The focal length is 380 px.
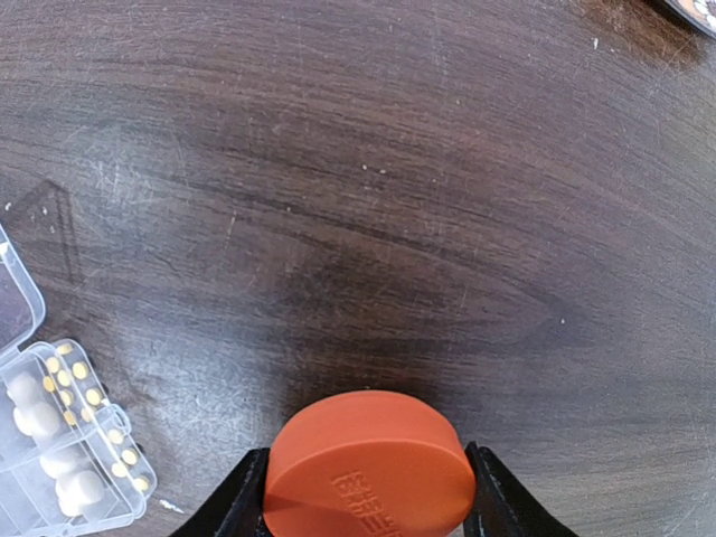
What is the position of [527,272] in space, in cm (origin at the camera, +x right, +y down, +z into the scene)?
(5.1, 0.2, 11.1)

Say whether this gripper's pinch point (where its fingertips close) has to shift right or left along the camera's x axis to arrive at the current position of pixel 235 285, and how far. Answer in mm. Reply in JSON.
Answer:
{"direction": "left", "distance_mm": 38}

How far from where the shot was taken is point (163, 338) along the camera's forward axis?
103 mm

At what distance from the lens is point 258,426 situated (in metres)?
0.11

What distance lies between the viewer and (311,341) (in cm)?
10.7

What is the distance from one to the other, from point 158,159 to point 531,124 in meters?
0.12

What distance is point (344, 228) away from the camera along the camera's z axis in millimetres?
106

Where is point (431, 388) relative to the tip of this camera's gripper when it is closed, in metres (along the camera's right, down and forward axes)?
(0.019, -0.017, 0.018)

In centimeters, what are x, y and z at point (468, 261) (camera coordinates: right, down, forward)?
(3.1, -0.1, 10.9)

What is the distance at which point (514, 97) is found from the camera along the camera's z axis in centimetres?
10.8

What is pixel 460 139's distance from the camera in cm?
10.8

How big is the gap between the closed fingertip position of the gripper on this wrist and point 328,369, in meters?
0.03

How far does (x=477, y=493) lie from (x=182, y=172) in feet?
0.39

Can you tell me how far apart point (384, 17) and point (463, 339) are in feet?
0.34

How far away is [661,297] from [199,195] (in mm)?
168

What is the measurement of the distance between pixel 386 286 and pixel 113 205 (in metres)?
0.09

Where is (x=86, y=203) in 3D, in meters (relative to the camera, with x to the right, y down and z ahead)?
(-0.089, -0.020, 0.099)

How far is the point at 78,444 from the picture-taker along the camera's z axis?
95 mm

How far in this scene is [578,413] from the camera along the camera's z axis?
115mm

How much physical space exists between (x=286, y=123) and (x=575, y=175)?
0.09 m

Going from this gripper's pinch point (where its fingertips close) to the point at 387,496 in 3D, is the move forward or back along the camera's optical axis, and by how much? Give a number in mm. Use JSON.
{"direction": "back", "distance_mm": 21}

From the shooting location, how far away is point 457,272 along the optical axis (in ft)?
0.36
